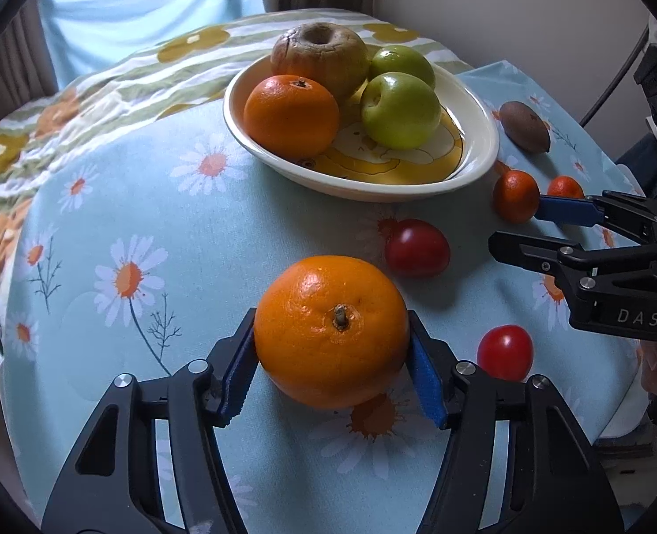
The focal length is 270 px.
> how far away is pixel 427,21 from the camera in this shot
around 72.1 centimeters
> How much farther from the viewer is pixel 469,195 than the large orange at 332,330?
around 8.8 centimeters
> Which sits closer to the camera, pixel 439,62 or pixel 182,134, in this frame?
pixel 182,134
> distance camera pixel 291,144
around 13.5 centimeters
> Pixel 472,253 is how far from the camera?
around 15.0 centimeters
> Quick one: depth of pixel 326,390?
around 8.1 centimeters
> Kindly provide the distance between the large orange at 332,330 and pixel 427,21.
around 127.6 centimeters
